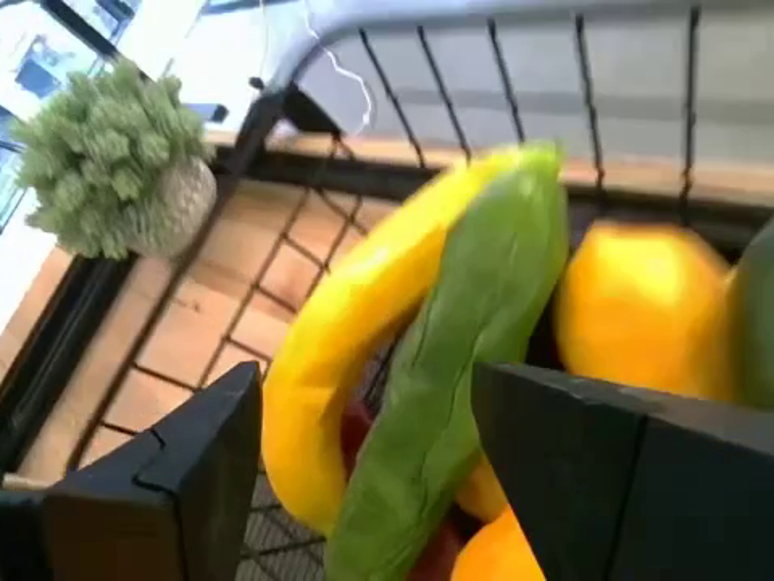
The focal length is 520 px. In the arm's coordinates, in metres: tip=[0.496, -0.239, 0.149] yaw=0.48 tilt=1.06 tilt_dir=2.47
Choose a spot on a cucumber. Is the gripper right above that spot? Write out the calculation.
Cucumber: at (457, 349)
Going straight down, the gripper lands at: (564, 496)
Gap right in the picture ≈ 0.002 m
Gap up in the picture ≈ 0.025 m
Picture right, in the arm's axes = (cos(yaw), sin(yaw)) = (cos(0.48), sin(0.48)) = (0.887, 0.462)
Picture up, in the arm's axes = (-sin(yaw), cos(yaw)) = (-0.462, 0.887)
Move = gap right × picture right + gap up × picture up = 0.002 × (0.887, 0.462) + 0.025 × (-0.462, 0.887) = (-0.010, 0.023) m
New position = tip + move = (0.496, -0.239) + (-0.010, 0.023) = (0.486, -0.216) m
Length of the move = √((-0.010)² + 0.023²) = 0.025 m
Lined up (within 0.02 m)? 0.025 ≥ 0.02, so no
